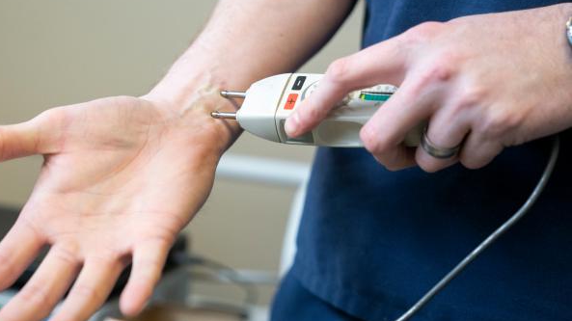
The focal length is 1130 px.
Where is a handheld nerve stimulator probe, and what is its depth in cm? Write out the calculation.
Pixel: (297, 91)
Edge pixels: (210, 114), (421, 127)
Apparent size = sqrt((421 - 210)^2 + (127 - 114)^2) = 211 px
Real size: about 14.7 cm
Distance from the camera = focal length * real size / apparent size = 1130 * 14.7 / 211 = 78.7 cm
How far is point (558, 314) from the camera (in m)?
0.828
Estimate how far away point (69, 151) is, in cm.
82.0
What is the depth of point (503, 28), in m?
0.736
